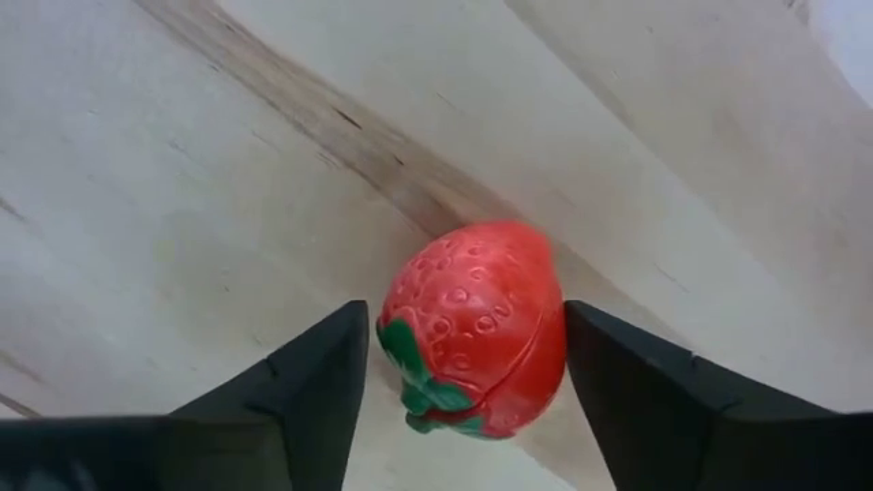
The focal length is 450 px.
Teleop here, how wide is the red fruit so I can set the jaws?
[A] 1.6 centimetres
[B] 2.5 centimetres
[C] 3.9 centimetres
C
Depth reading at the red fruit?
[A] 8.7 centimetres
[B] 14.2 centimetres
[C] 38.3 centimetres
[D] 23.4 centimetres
A
